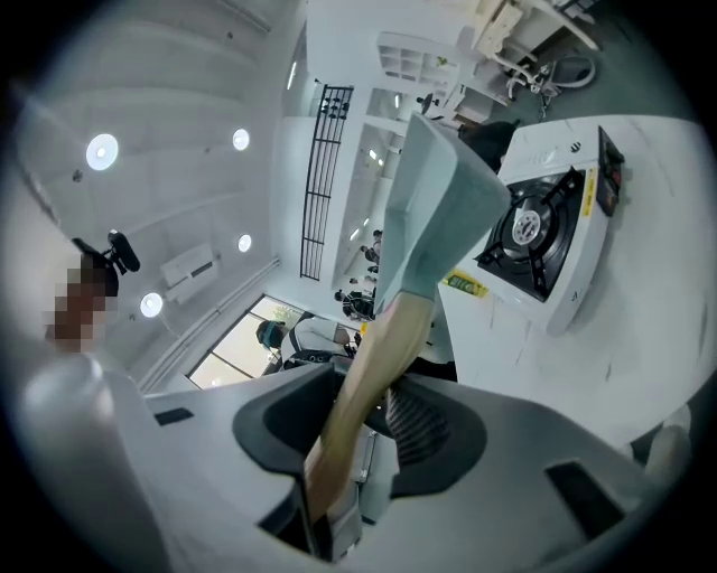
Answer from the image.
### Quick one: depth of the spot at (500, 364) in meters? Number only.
0.29

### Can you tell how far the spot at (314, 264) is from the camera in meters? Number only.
5.72

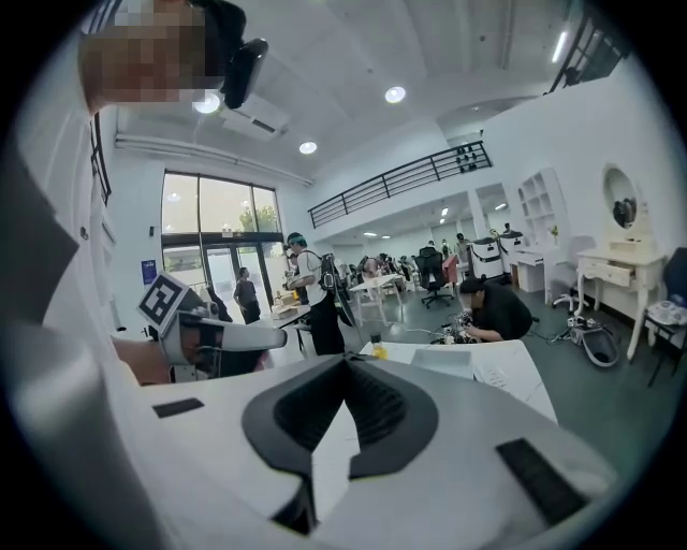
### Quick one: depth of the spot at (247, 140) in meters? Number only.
3.14

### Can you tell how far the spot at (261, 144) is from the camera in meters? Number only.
3.49

